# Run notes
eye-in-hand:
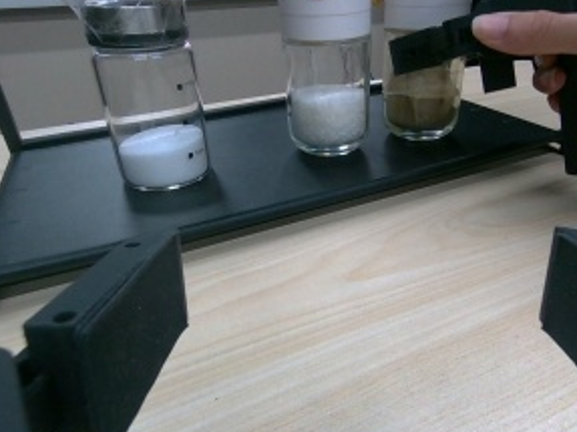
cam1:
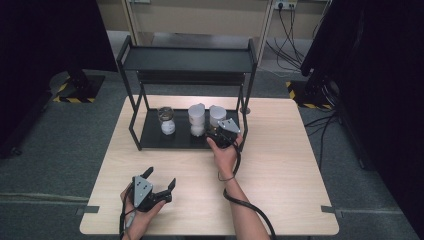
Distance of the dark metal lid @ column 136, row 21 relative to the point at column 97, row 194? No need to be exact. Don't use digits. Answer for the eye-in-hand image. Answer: One hundred seven millimetres
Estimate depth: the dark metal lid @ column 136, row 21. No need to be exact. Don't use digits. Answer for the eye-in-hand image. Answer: Two hundred thirty-four millimetres
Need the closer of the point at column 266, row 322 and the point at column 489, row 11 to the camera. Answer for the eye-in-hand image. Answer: The point at column 266, row 322
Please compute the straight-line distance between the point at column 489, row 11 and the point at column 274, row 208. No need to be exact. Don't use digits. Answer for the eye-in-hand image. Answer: One hundred sixty millimetres
